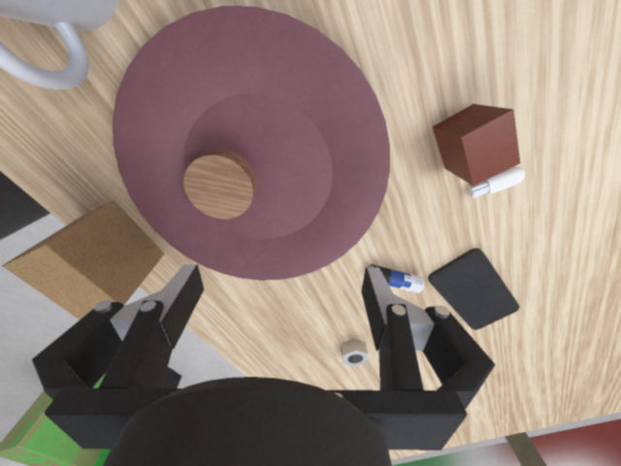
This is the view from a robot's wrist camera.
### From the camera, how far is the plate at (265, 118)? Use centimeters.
21.7cm or so.

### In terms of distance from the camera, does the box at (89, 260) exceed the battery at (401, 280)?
nope

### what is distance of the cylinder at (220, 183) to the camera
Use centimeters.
22.3cm or so.

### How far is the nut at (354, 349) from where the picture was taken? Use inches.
About 14.8in from the camera.

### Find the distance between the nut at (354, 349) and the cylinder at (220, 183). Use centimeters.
Best guess: 30.6cm.

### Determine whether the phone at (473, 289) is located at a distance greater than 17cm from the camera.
yep

